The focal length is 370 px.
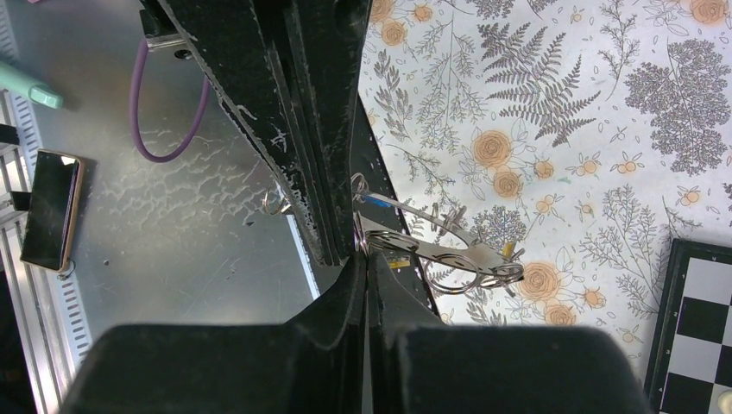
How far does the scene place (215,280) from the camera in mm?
471

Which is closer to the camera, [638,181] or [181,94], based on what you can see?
[638,181]

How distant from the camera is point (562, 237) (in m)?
0.382

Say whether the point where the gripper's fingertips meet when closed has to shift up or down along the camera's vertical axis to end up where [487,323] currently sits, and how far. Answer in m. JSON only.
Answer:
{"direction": "down", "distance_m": 0.101}

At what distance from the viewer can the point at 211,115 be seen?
47.9 cm

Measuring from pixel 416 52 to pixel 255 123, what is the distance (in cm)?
37.2

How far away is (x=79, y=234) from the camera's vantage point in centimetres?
52.5

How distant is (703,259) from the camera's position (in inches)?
13.21

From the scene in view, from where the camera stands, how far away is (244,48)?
86 millimetres

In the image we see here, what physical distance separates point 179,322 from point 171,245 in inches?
3.96

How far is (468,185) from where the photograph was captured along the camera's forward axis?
1.330 ft

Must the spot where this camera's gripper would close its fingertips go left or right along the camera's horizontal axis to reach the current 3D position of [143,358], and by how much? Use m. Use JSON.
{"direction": "left", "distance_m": 0.018}

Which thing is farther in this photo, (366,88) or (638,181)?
(366,88)

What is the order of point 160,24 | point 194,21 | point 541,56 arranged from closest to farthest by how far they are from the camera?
point 194,21
point 160,24
point 541,56

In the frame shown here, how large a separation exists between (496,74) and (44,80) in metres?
0.641

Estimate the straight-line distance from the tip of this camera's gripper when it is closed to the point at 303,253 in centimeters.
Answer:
30.7

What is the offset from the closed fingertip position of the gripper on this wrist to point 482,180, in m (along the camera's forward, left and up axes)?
(0.253, -0.123, 0.051)

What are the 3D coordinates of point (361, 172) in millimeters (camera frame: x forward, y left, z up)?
(433, 10, 44)

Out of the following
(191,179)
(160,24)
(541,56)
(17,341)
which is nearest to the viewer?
(160,24)

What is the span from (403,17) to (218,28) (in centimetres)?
39.7

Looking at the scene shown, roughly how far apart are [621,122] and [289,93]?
395mm

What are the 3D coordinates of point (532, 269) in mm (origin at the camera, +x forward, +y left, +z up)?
(388, -170, -61)

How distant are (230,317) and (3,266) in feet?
1.369

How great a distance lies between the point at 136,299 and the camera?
49.9 centimetres

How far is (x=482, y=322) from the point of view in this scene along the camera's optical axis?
0.398 meters

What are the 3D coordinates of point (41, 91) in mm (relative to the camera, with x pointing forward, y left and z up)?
(514, 458, 167)
